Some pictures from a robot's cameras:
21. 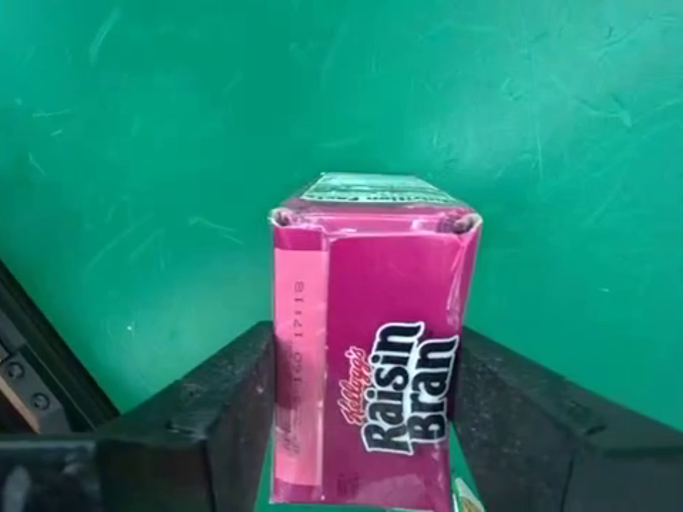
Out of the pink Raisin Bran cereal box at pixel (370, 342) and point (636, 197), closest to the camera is the pink Raisin Bran cereal box at pixel (370, 342).
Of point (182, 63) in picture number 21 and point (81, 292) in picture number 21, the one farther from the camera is point (81, 292) in picture number 21.
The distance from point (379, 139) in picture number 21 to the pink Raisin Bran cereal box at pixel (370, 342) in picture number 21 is 13.3 centimeters.
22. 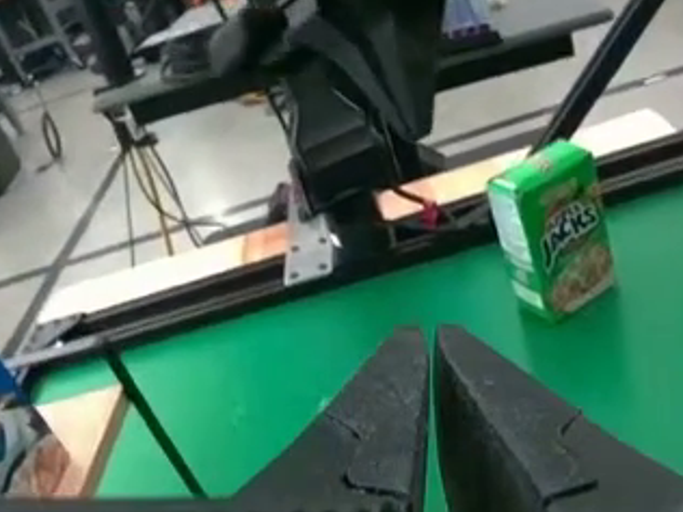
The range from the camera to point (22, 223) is 362.0 centimeters.
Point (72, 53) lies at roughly 525.3 centimeters from the camera.
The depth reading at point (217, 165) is 346.0 centimeters.
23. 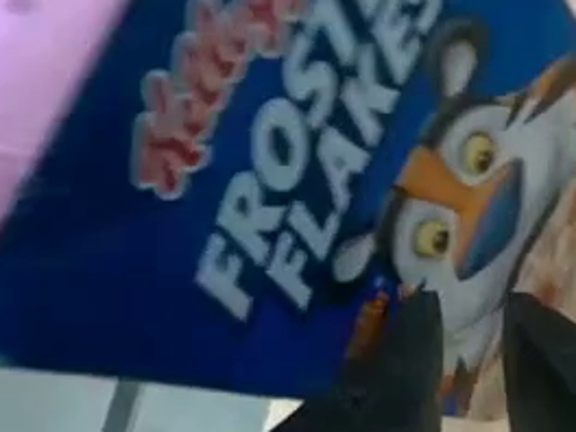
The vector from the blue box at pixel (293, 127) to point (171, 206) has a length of 1.8 centimeters.
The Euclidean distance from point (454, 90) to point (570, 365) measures 4.4 centimeters.
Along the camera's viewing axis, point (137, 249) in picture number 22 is 293.7 centimeters out.
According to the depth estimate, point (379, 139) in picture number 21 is 20.9 centimeters from the camera.
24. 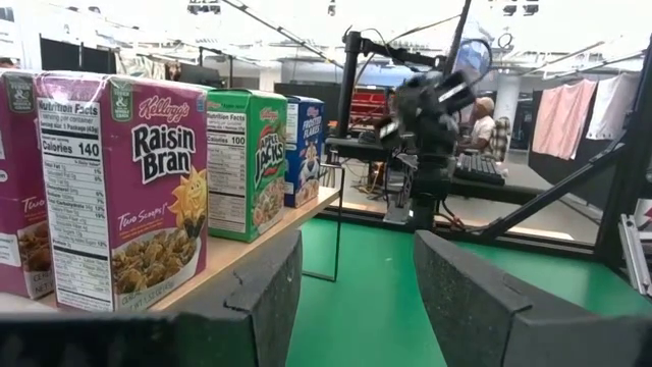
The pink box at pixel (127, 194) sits 15.7 centimeters from the camera.
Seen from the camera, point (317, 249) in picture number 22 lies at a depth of 73.0 centimeters.
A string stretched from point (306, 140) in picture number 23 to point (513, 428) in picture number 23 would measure 4.8 centimeters.
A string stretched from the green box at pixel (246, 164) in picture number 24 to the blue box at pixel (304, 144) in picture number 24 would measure 12.3 centimeters.
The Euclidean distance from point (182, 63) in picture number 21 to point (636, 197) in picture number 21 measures 21.1 centimeters.
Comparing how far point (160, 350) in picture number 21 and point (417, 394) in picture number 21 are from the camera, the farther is point (160, 350) in picture number 21.
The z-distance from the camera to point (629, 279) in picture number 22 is 57.1 centimeters.
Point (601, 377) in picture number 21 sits 23.2 centimeters from the camera.
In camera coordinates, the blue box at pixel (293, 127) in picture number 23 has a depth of 8.2 centimeters.
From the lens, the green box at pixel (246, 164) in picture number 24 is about 25.8 centimeters away.
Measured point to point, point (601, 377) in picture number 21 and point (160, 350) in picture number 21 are 22.6 centimeters apart.
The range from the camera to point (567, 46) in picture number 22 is 102.5 centimeters.
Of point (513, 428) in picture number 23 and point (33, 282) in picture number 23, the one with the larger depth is point (513, 428) in picture number 23.
